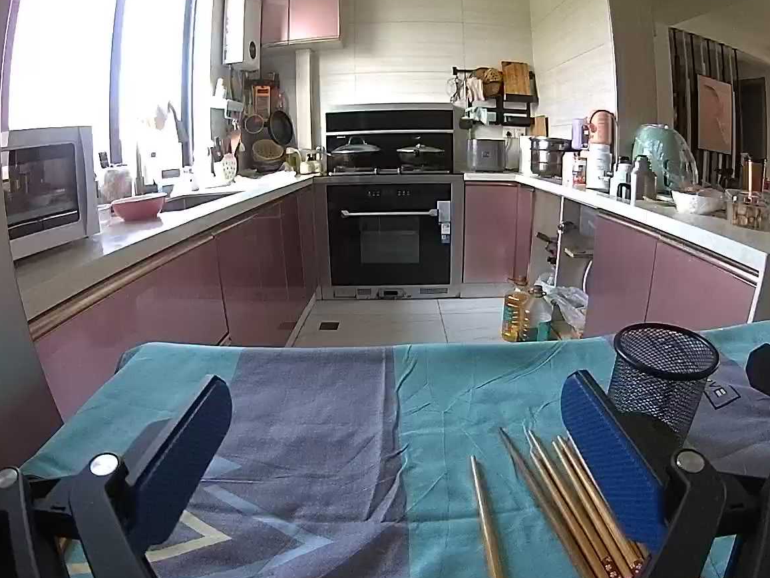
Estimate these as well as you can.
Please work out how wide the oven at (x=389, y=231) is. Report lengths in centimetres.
86.1 cm
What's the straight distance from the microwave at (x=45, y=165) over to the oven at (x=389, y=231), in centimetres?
200.9 cm
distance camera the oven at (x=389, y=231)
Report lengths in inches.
97.0 in
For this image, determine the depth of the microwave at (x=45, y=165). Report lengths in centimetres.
56.4 cm
